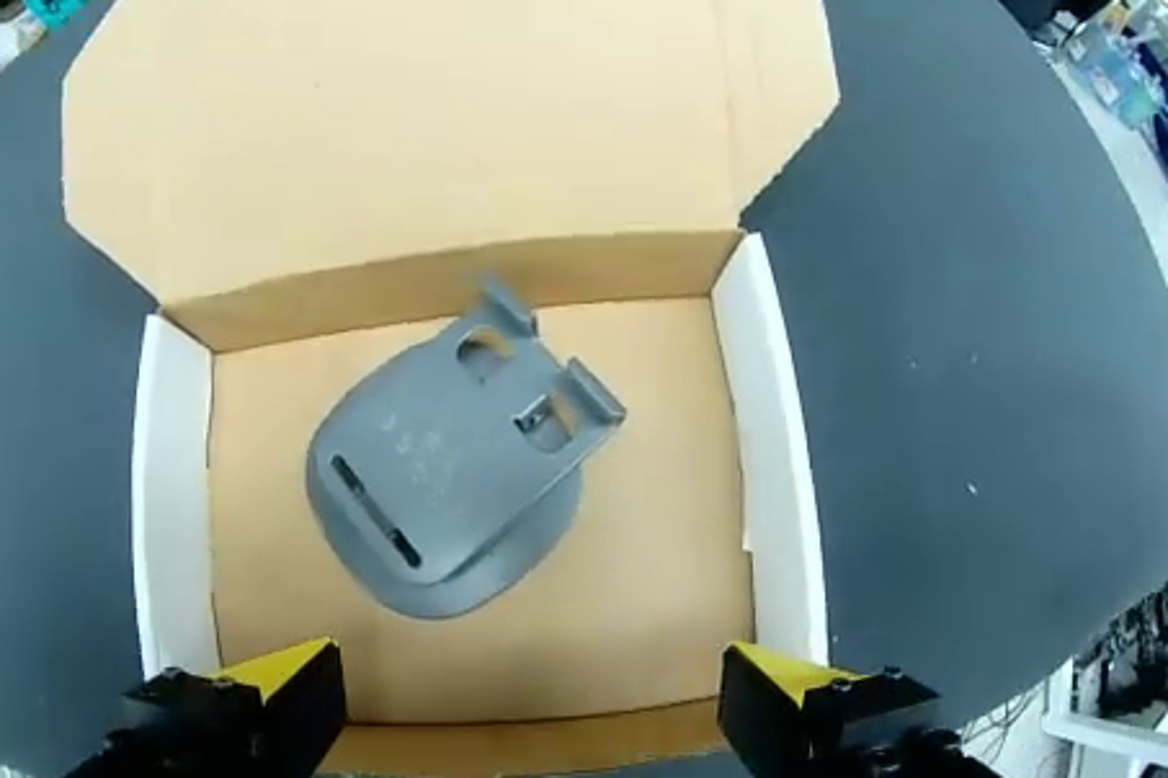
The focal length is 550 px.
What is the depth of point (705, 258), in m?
0.158
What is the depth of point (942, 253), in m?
0.181
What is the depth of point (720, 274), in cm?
16.5
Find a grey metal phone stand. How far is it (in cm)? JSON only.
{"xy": [447, 462], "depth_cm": 15.2}
